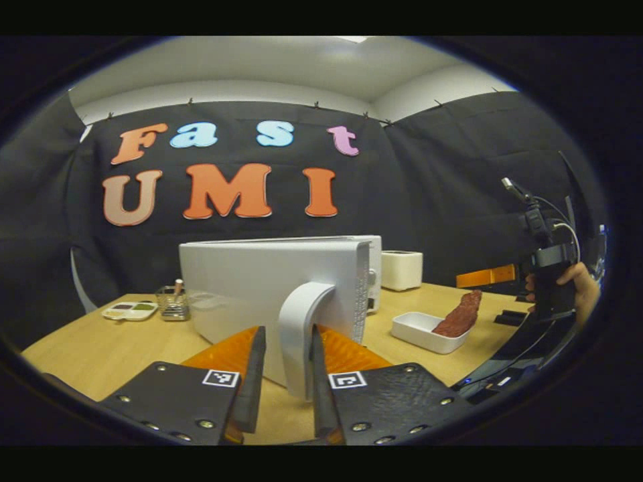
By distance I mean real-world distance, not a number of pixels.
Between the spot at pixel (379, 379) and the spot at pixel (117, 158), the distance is 1.234 metres.
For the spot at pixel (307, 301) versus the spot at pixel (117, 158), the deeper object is the spot at pixel (117, 158).
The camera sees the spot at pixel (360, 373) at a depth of 0.075 metres.
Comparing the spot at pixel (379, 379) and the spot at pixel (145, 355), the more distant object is the spot at pixel (145, 355).
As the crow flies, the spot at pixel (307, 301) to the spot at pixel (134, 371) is 0.339 metres.
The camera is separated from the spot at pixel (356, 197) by 0.919 metres.
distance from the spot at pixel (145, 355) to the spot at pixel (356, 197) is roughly 0.945 metres
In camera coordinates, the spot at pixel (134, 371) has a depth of 0.175 metres.
